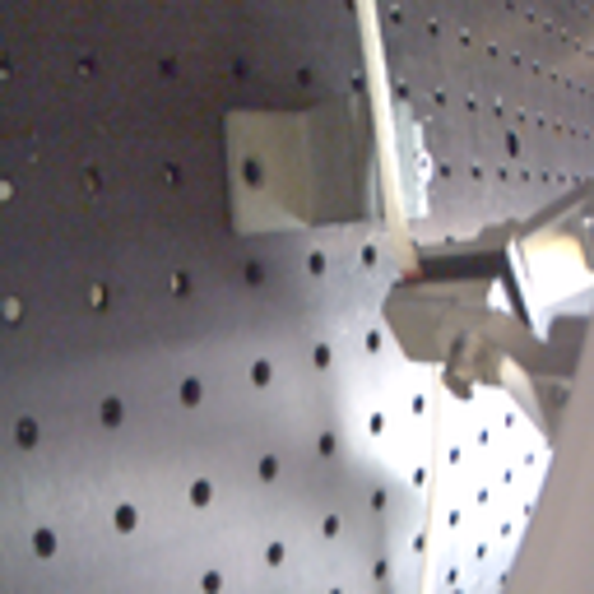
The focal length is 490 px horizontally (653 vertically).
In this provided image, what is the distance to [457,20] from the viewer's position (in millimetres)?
213

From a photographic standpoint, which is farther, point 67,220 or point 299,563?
point 299,563

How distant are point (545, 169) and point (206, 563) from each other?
0.246 meters

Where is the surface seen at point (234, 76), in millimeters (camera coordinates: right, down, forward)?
(-21, -54, 149)

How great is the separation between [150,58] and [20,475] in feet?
0.318

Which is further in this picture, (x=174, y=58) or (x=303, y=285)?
(x=303, y=285)

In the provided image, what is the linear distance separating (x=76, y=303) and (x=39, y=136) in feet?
0.118

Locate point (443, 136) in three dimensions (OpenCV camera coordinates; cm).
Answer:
(6.3, -5.5, 20.7)

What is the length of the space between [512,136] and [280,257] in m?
0.161

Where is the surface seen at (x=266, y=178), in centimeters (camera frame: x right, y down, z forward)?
(-1.1, -2.9, 15.3)

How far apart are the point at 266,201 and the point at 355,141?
0.105ft

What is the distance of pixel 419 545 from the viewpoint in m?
0.215

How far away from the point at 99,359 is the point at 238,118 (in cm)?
6.9

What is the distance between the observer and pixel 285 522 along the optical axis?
0.165 m

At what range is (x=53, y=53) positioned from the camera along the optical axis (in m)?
0.116

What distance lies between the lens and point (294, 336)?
0.165m

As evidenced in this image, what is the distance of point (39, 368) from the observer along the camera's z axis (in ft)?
0.388

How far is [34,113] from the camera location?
0.115m

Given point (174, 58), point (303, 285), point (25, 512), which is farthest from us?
point (303, 285)

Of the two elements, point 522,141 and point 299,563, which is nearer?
point 299,563

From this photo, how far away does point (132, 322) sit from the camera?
13.3cm

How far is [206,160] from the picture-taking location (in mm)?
145

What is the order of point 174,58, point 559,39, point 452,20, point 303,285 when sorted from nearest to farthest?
point 174,58 → point 303,285 → point 452,20 → point 559,39
